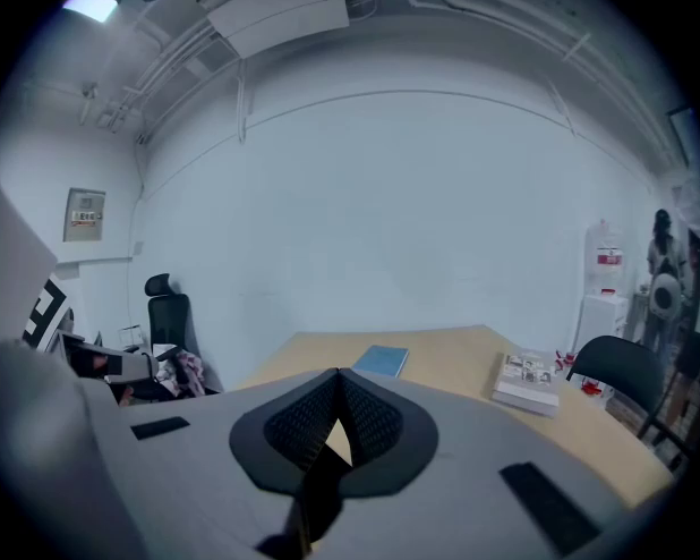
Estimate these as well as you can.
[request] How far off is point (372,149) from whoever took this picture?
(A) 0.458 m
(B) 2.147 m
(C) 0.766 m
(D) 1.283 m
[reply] (C)
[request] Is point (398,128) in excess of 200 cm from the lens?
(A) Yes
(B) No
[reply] (B)
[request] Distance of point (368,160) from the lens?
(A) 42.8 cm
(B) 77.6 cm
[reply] (B)
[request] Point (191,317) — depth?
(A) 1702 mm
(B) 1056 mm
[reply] (B)
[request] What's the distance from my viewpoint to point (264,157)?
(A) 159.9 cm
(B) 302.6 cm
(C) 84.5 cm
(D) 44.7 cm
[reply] (C)
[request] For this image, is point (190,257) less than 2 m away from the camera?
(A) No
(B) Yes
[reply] (B)
